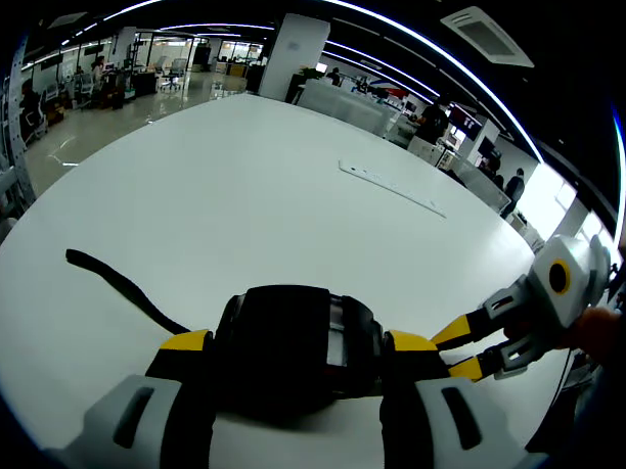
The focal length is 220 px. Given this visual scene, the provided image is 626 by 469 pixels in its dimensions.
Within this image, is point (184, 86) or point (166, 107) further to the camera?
point (184, 86)

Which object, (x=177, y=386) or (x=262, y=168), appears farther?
(x=262, y=168)

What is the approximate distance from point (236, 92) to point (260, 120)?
4620 millimetres

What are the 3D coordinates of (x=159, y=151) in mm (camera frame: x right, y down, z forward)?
(-255, -139, 273)

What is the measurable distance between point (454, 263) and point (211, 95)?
4.712 meters

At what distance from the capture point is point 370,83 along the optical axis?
4.929 metres

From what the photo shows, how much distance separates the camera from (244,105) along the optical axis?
0.628m

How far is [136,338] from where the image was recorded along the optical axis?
103mm

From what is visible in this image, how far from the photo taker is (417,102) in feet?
15.995

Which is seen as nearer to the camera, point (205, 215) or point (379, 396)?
point (379, 396)

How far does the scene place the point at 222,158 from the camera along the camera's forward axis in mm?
312

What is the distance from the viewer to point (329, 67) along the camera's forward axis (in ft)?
15.680

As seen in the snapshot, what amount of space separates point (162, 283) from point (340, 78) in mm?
5994

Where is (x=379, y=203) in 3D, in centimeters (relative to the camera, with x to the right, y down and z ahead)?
(12.1, -5.5, 37.5)

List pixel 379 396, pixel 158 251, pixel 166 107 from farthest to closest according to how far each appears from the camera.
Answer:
pixel 166 107 > pixel 158 251 > pixel 379 396

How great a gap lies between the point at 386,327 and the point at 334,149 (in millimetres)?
450

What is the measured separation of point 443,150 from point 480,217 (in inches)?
107.71

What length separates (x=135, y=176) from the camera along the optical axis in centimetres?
21.6

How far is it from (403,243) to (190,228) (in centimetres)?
28.4

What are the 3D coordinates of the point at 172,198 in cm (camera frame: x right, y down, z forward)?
(-16.5, -4.2, 21.3)

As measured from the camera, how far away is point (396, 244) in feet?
0.973

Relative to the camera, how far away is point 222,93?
3556 millimetres

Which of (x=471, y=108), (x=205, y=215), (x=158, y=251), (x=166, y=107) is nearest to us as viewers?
(x=158, y=251)
